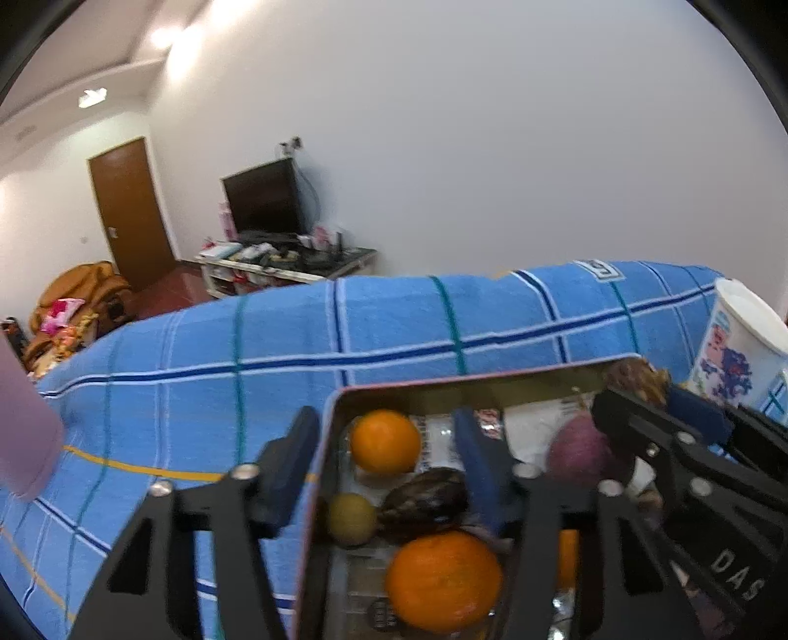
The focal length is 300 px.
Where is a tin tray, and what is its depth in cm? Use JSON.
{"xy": [329, 417], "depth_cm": 14.4}
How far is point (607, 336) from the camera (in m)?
0.187
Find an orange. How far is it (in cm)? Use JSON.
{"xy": [386, 442], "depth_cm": 14.2}
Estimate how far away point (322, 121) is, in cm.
120.5
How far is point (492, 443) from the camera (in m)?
0.089
